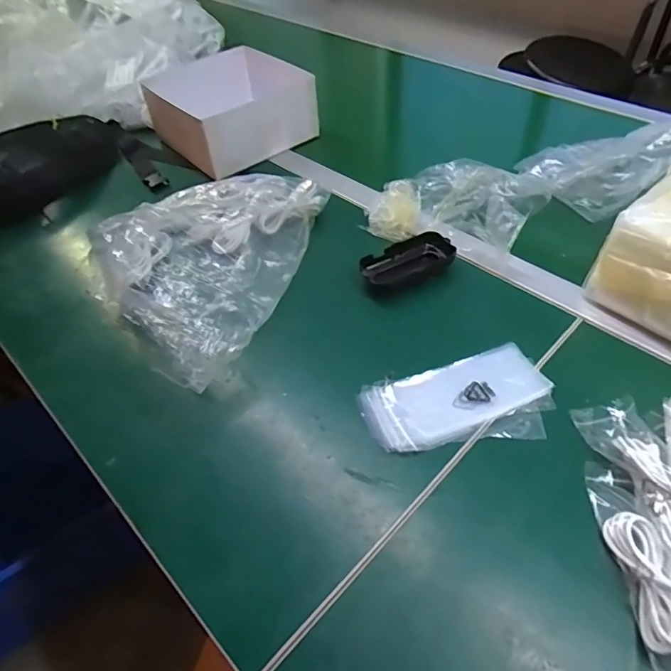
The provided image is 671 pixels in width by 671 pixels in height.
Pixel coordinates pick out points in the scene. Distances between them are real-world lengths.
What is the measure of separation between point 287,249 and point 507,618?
0.433 meters

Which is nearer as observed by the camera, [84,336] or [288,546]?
[288,546]

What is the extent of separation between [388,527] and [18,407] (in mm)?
1041

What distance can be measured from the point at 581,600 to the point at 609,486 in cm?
9.3

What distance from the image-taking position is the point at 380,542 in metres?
0.392

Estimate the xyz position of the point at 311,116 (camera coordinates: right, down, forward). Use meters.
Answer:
(-0.038, -0.347, 0.794)

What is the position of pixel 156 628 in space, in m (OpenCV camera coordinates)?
(-0.430, 0.706, 1.205)

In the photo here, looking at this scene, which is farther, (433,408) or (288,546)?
(433,408)

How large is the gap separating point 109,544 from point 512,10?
2.357 m

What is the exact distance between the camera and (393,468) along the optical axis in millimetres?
429

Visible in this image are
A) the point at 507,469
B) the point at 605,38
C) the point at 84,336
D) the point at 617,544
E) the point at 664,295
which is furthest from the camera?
the point at 605,38

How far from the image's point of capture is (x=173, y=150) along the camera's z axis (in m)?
0.817

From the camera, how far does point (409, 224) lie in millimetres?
632

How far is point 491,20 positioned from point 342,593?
2.362 meters

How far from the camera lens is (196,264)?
1.601 ft

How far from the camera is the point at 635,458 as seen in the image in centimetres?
38.7

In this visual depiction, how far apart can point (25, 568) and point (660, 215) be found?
1.194 metres

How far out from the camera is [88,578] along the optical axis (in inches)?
42.90

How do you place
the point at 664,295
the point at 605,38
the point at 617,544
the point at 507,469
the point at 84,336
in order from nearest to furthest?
1. the point at 617,544
2. the point at 507,469
3. the point at 664,295
4. the point at 84,336
5. the point at 605,38

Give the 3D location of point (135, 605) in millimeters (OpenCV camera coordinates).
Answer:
(-468, 632, 1170)

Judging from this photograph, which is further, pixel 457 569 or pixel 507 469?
pixel 507 469

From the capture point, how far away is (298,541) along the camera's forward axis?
39.6cm

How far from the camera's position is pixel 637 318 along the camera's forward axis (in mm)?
496
